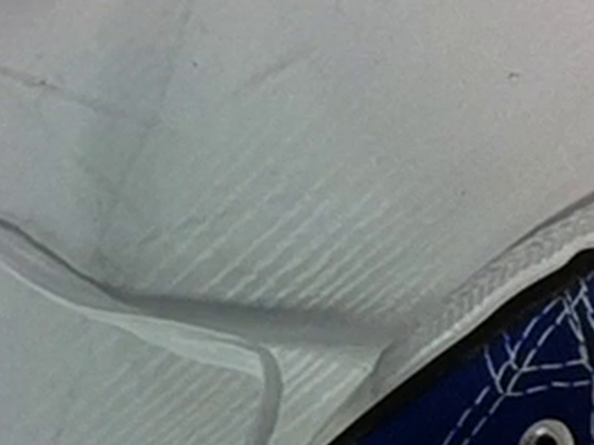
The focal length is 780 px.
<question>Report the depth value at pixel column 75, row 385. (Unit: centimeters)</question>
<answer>18.1cm</answer>
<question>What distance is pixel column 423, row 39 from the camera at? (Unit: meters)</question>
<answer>0.150m</answer>
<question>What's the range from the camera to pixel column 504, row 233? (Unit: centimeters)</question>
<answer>14.0cm</answer>
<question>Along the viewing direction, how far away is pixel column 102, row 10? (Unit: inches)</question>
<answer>7.3in</answer>
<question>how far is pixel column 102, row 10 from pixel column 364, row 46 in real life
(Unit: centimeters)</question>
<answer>7.0cm</answer>
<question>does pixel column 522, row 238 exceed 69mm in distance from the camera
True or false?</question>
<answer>true</answer>
